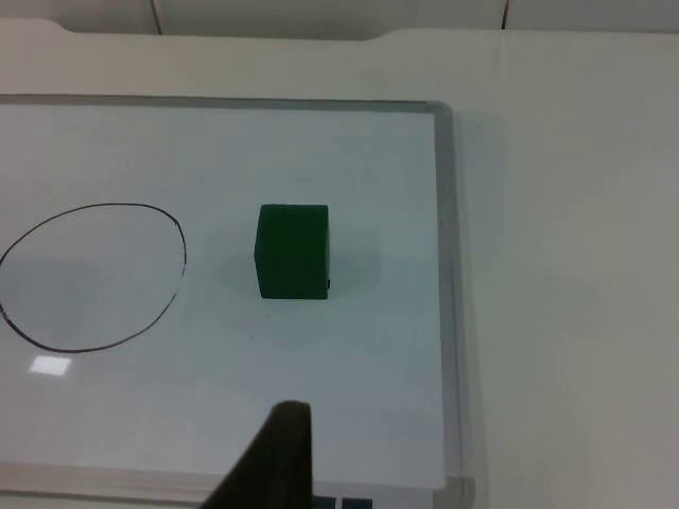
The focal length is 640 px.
- Would the test x > width / 2 evaluate to true for the whiteboard located at (173, 400)?
- No
- Counting objects from the left edge of the photo, would the circle be counted before the green cube located at (293, 235)?
- Yes
